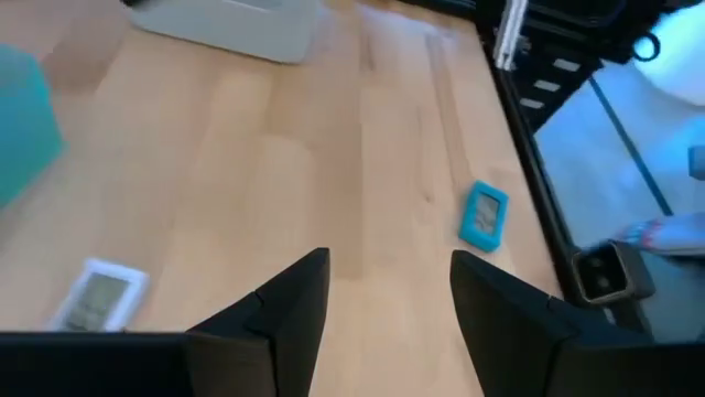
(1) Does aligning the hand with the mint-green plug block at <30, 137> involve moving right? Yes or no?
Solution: No.
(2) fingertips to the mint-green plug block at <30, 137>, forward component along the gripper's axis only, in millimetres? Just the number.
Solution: 139
